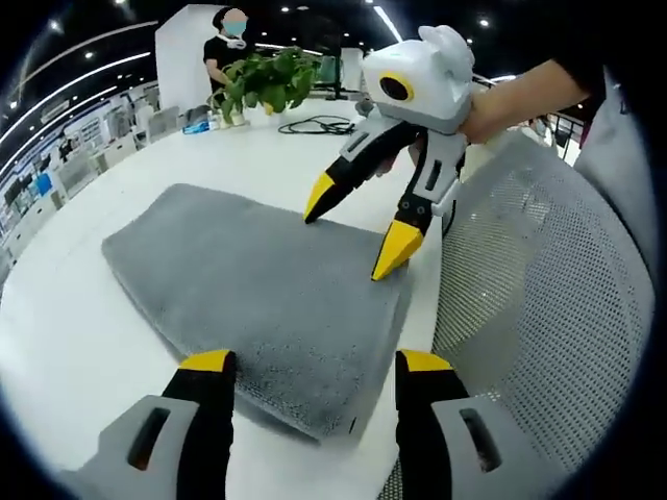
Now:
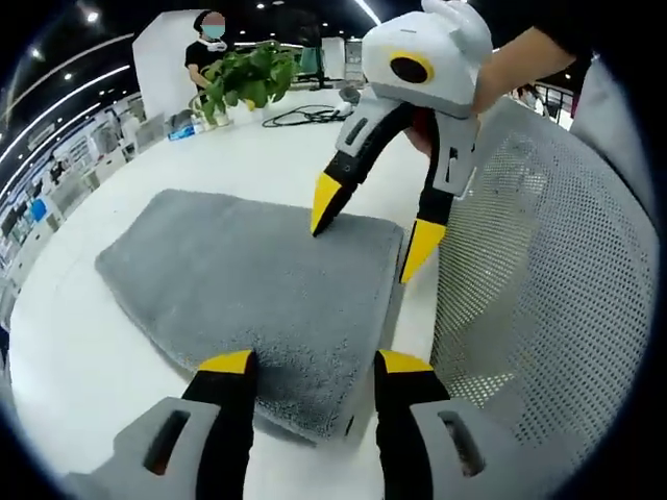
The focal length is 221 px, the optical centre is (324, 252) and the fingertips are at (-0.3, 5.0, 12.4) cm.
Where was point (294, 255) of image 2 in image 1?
[304, 261]
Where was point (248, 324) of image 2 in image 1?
[256, 324]
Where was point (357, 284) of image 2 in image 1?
[367, 295]
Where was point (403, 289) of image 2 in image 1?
[409, 301]
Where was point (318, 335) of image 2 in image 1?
[328, 340]
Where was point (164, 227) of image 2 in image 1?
[175, 221]
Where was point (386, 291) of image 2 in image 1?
[392, 303]
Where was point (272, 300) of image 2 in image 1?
[281, 303]
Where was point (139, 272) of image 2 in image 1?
[147, 261]
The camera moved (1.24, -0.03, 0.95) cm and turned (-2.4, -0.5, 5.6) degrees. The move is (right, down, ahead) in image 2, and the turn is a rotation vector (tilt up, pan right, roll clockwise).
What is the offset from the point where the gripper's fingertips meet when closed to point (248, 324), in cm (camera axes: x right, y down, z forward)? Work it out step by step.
Match in image 1: (256, 324)
Lens distortion: too large to triangulate
Estimated depth ≈ 13.7 cm
Right of the camera ≈ -5.1 cm
Down from the camera ≈ 4.8 cm
Offset = (right, down, depth) − fingertips = (-5.1, 4.8, 13.7) − (-0.3, 5.0, 12.4) = (-4.8, -0.2, 1.3) cm
Between the fingers? maybe
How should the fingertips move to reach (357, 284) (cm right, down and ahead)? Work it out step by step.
Match in image 1: (367, 295)
Lens distortion: too large to triangulate
Estimated depth ≈ 15.1 cm
Right of the camera = (x − centre x) × depth ÷ focal length = (357 − 324) × 15.1 ÷ 221 = 2.3 cm
Down from the camera = (y − centre y) × depth ÷ focal length = (284 − 252) × 15.1 ÷ 221 = 2.2 cm
Offset = (right, down, depth) − fingertips = (2.3, 2.2, 15.1) − (-0.3, 5.0, 12.4) = (2.6, -2.8, 2.7) cm
Between the fingers? no
